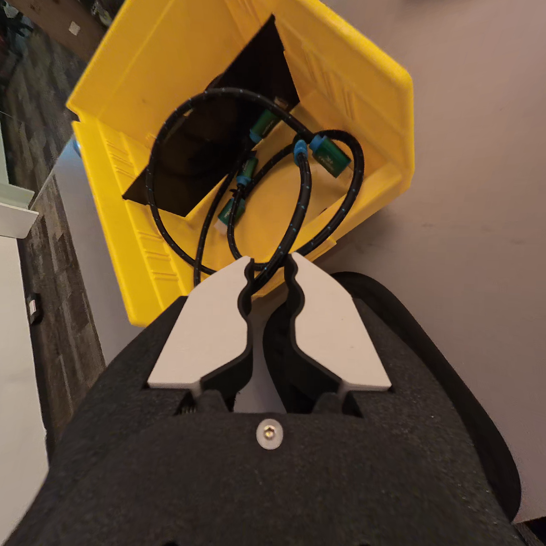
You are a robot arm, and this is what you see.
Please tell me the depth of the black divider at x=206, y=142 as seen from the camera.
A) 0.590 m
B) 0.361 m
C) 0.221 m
C) 0.221 m
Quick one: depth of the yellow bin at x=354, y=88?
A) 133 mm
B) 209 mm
A) 133 mm
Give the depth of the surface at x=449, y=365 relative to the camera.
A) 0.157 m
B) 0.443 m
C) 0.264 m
A) 0.157 m
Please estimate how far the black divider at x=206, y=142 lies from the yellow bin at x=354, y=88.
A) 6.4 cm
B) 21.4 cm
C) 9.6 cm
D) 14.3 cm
D) 14.3 cm
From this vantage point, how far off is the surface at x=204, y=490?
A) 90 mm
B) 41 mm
B) 41 mm
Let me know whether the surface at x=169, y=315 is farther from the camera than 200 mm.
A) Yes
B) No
B) No
